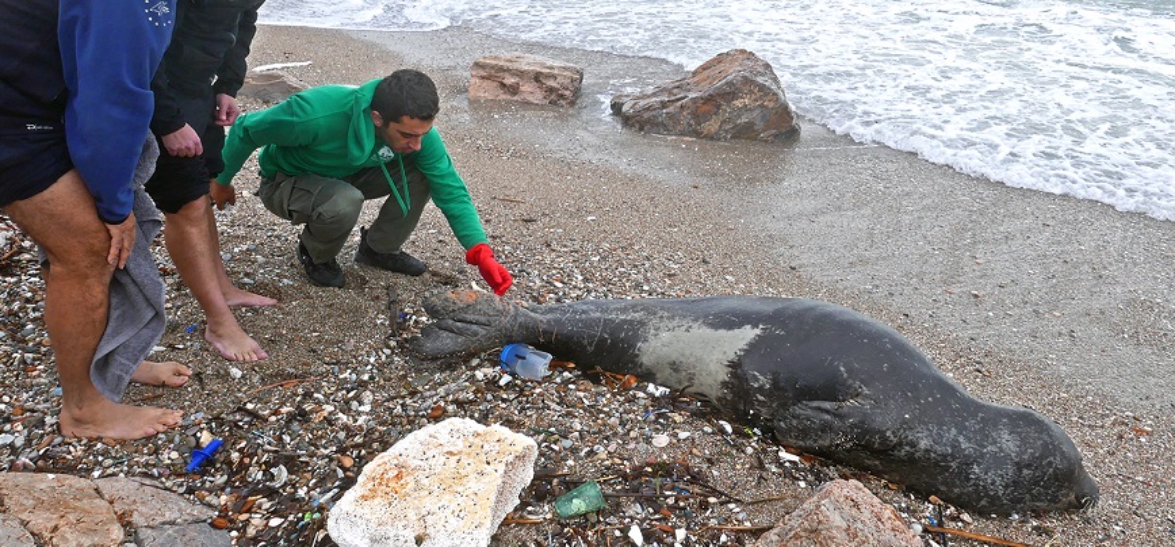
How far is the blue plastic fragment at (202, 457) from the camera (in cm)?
285.7
